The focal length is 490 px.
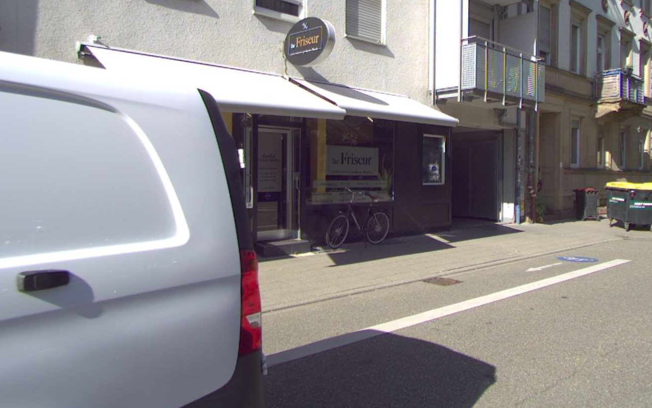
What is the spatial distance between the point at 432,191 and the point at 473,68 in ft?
9.78

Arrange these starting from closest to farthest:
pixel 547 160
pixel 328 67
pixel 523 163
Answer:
pixel 328 67
pixel 523 163
pixel 547 160

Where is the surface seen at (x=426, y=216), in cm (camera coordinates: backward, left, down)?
(-1211, -248, 30)

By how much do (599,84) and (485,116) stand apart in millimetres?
7348

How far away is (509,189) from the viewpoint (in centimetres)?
1501

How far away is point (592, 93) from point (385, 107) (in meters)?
12.8

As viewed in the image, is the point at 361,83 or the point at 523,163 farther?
the point at 523,163

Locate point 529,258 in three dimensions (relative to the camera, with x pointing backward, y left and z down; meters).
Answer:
(-9.65, -3.96, 1.01)

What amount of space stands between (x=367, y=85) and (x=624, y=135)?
1468cm

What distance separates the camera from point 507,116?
14315 mm

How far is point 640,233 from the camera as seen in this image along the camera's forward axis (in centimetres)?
1353

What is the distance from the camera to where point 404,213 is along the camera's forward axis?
11489 millimetres

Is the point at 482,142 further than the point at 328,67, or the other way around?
the point at 482,142

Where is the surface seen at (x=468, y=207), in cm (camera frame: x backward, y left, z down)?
(-1617, -469, 11)

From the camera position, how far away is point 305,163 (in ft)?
31.5

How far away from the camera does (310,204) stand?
31.9ft

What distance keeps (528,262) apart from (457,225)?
4382mm

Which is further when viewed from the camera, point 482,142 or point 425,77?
point 482,142

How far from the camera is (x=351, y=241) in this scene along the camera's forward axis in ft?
34.3

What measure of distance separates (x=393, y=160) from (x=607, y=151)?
1264cm

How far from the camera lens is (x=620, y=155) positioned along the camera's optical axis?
1986 centimetres

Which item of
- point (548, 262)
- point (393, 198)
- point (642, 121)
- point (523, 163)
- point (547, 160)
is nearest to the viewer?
point (548, 262)

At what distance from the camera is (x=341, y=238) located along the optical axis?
33.4 ft
